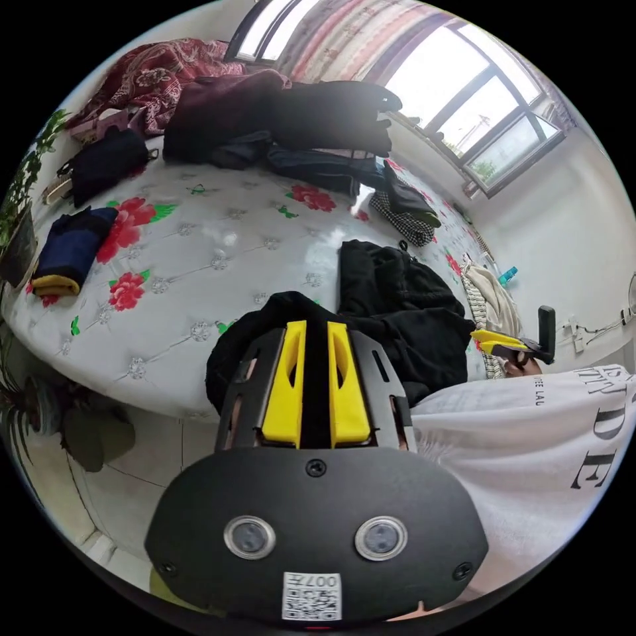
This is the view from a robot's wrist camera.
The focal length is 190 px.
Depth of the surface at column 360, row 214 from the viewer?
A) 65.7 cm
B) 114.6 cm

A

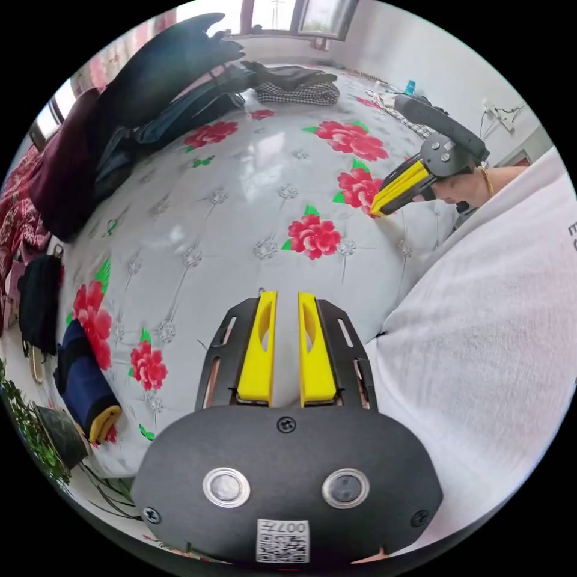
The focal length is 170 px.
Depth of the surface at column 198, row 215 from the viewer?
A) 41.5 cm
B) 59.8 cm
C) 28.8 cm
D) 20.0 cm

C

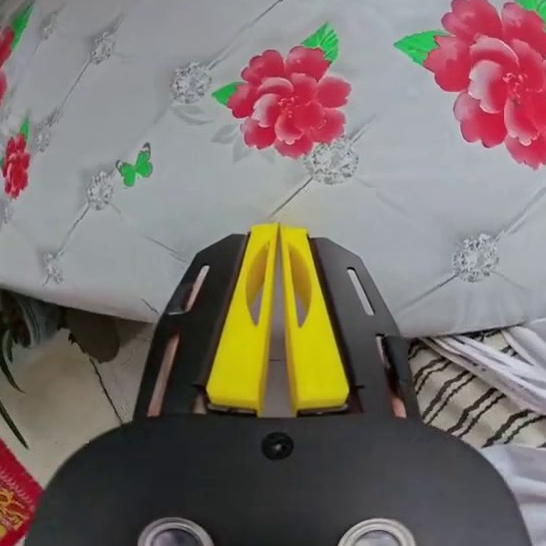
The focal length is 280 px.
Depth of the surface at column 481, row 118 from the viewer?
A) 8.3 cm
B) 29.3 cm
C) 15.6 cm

C

